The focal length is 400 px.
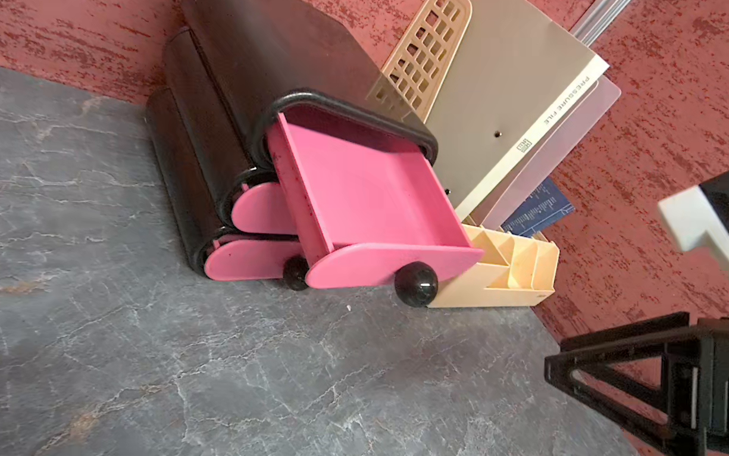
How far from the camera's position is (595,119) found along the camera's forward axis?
0.53 m

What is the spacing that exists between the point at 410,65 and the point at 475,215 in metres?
0.22

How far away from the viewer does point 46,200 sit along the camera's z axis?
11.86 inches

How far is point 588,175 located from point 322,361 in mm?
637

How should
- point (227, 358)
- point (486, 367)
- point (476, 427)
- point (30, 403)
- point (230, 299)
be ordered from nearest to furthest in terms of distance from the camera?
point (30, 403)
point (227, 358)
point (230, 299)
point (476, 427)
point (486, 367)

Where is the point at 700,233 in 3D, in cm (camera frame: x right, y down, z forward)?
(18.3, 0.4, 24.2)

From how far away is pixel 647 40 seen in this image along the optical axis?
0.75 m

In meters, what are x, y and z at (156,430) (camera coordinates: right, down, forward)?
(-0.136, 0.123, 0.240)

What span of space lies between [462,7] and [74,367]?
567 millimetres

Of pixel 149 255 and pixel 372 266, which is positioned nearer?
pixel 372 266

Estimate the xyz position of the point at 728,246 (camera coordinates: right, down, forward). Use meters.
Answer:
(0.191, 0.010, 0.234)

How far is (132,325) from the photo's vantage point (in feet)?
0.91

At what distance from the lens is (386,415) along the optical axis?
0.37 meters

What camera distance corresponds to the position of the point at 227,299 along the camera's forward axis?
13.67 inches

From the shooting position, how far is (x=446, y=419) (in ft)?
1.37

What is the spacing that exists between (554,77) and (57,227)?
0.49 m

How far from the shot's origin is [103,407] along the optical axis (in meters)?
0.23

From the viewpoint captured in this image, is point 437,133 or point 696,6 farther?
point 696,6

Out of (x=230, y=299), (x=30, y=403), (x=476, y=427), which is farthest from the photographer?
(x=476, y=427)

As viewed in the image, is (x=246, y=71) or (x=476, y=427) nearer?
(x=246, y=71)

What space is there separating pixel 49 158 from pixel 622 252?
2.699 feet

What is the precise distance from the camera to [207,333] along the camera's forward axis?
1.022 feet

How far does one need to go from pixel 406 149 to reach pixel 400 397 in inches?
8.99
